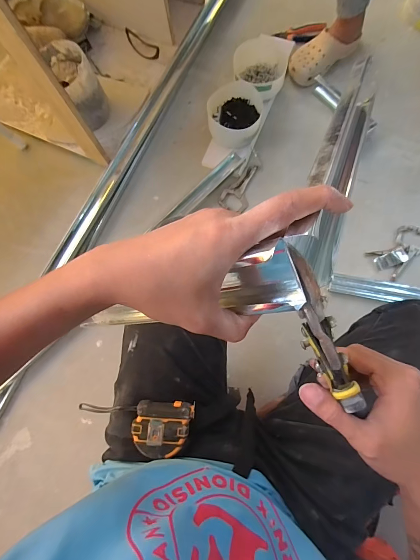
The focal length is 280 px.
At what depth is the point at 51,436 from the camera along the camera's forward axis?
0.710 metres

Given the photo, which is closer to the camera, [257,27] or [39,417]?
[39,417]

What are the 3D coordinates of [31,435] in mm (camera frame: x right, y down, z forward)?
(-453, 394, 718)

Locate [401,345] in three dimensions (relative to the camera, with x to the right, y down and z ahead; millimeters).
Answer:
(241, 82, 358)

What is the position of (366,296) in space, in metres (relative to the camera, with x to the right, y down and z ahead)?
(0.396, 0.043, 0.716)

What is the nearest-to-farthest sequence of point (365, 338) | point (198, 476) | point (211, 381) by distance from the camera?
point (198, 476) < point (365, 338) < point (211, 381)

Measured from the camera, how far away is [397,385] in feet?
0.795

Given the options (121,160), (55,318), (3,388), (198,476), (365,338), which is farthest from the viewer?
(121,160)

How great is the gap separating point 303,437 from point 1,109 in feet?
3.987

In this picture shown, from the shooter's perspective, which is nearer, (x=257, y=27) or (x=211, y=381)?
(x=211, y=381)

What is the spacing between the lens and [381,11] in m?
0.892

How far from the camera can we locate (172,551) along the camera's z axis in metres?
0.215

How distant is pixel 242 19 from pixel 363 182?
660mm

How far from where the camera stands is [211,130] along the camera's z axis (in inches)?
31.40

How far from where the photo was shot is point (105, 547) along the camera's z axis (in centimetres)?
19.8

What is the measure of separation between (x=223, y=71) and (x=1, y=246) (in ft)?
2.830

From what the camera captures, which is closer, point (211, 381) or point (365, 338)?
point (365, 338)

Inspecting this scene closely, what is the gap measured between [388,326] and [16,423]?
864mm

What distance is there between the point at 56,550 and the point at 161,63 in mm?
1100

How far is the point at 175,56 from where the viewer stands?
89.0 cm

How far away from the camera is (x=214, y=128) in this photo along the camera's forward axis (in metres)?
0.789

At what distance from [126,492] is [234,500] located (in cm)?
11.7

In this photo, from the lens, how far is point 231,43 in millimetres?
903
